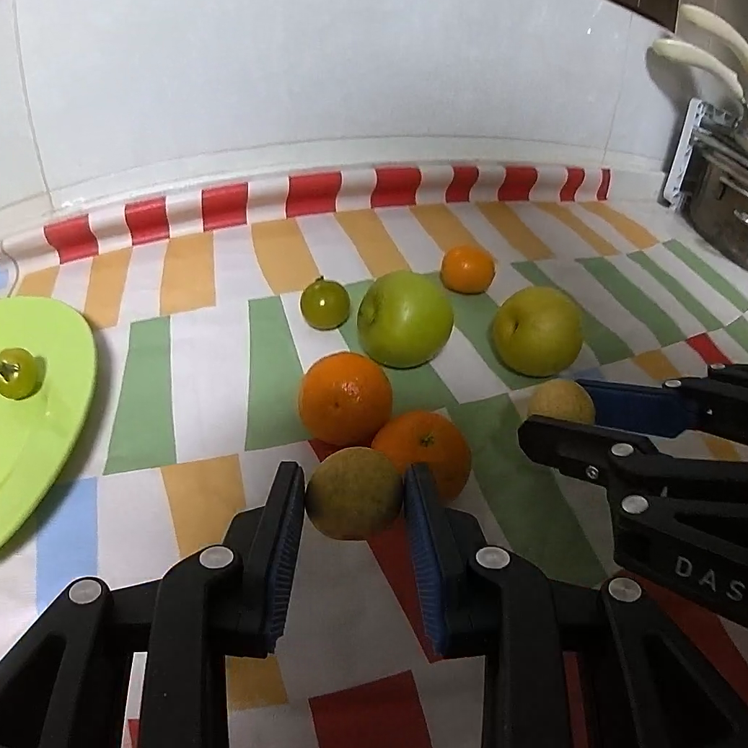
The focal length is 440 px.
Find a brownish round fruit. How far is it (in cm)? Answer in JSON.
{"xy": [353, 492], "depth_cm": 11.5}
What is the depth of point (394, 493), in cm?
11.8
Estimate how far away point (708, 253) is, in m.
0.394
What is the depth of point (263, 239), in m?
0.334
